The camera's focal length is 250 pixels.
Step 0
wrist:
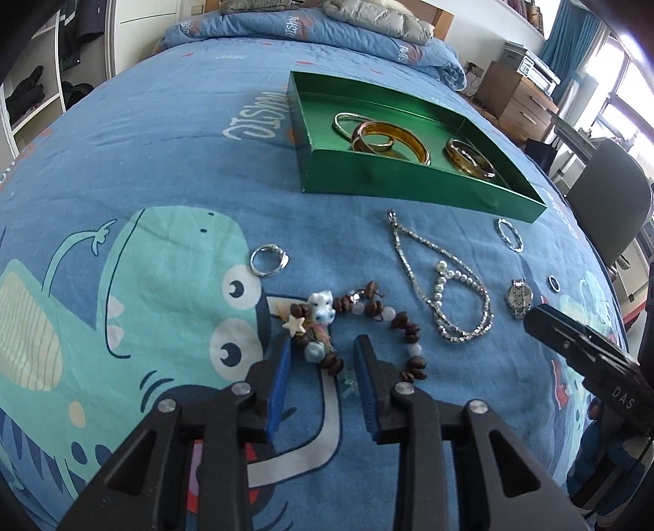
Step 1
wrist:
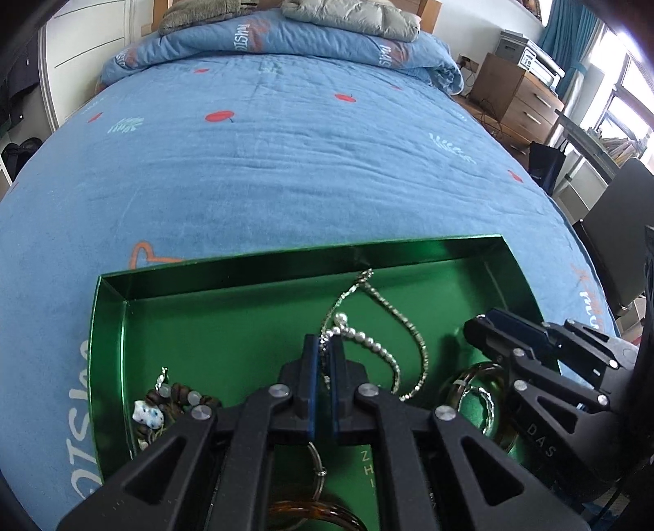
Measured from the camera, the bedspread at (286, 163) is 23.5 centimeters away.
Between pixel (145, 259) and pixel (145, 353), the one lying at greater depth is pixel (145, 259).
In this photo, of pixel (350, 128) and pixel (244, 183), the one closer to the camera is pixel (244, 183).
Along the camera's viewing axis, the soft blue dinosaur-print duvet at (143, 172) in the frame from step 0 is 15.0 centimeters out.
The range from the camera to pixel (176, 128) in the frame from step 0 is 18.5 centimeters.
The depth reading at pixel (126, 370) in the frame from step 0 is 9.0 centimeters.
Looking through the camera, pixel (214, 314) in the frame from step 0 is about 11.6 centimeters away.
